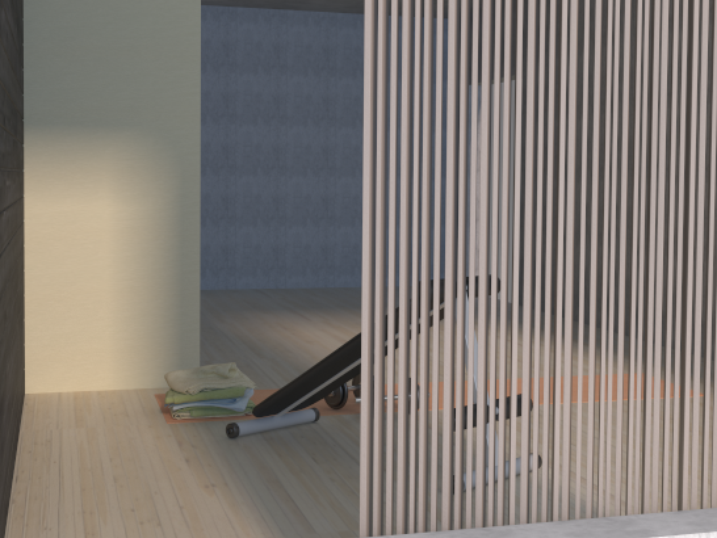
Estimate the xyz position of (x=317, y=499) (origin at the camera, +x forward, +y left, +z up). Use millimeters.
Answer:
(4104, 142, -803)

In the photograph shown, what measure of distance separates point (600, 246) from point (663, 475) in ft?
19.1

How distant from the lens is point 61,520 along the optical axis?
12.7ft

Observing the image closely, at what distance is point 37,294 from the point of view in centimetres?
604

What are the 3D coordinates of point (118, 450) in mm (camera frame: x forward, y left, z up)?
(4825, 971, -738)

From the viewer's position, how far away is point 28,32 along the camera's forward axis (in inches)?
233

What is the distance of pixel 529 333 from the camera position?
2917 mm

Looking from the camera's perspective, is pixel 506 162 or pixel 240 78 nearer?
pixel 506 162

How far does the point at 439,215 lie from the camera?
111 inches

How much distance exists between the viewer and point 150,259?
6.17 m

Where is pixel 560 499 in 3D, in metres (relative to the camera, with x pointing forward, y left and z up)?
(4.09, -0.71, -0.81)

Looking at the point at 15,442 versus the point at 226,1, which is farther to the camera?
the point at 226,1

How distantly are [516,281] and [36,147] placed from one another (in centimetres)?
375

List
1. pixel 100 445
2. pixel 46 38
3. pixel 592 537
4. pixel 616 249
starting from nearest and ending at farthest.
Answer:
pixel 592 537, pixel 100 445, pixel 46 38, pixel 616 249

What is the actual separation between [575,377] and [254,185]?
5.67m

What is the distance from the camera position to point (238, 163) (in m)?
11.5

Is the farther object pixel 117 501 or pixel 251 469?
pixel 251 469

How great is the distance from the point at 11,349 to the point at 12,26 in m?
1.21

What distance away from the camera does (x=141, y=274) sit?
20.2ft

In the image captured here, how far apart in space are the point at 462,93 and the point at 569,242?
0.47 meters

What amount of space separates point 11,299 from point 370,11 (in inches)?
82.3

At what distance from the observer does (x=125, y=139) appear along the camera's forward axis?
608 cm

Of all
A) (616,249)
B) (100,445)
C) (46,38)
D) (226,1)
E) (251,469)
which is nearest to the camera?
(251,469)
